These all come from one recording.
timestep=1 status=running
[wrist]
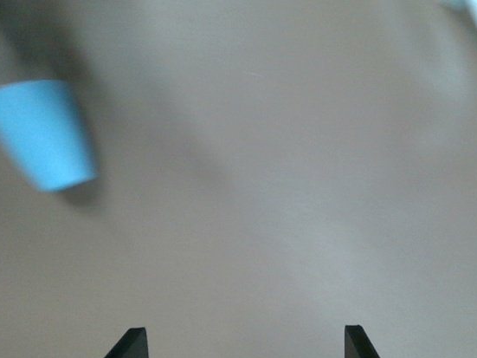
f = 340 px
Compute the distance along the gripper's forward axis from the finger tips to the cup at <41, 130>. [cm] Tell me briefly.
About 20.0 centimeters.

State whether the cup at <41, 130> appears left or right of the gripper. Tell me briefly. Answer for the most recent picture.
The cup at <41, 130>? left.

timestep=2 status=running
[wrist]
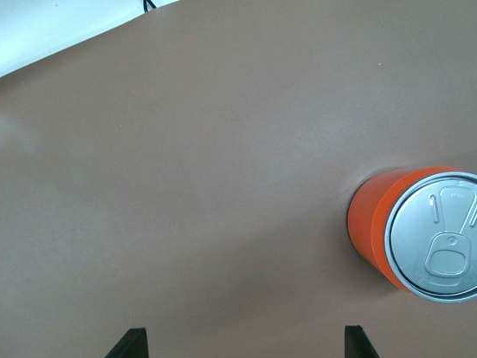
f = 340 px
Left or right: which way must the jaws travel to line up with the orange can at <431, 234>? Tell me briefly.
Going by the photo, right.

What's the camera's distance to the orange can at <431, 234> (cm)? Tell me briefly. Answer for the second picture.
41.3 centimeters or so.

